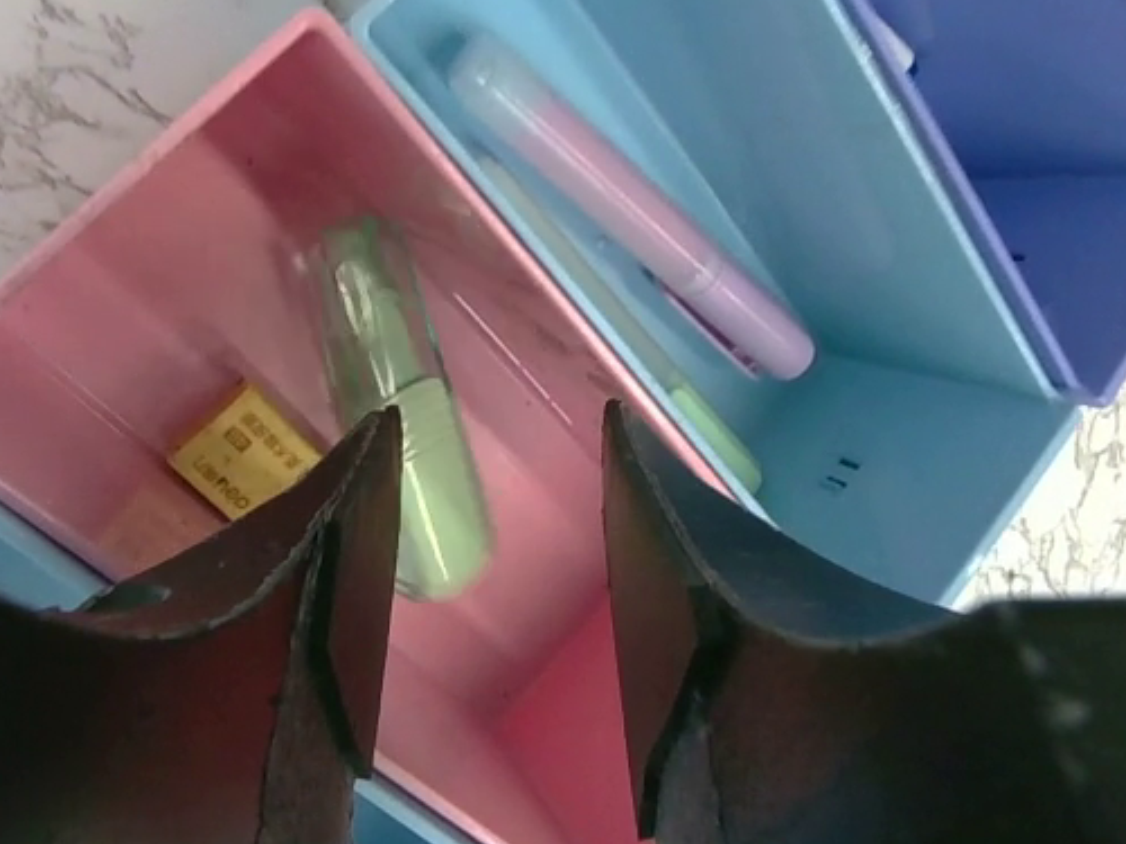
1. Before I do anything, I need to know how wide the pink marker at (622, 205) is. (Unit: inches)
about 0.6 in
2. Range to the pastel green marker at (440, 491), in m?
about 0.195 m
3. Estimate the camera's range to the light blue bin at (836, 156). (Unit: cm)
about 18.5 cm
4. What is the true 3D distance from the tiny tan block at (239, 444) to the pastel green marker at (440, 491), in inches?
about 1.8 in
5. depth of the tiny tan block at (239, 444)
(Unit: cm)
about 17.8 cm
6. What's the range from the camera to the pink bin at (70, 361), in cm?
about 17.3 cm
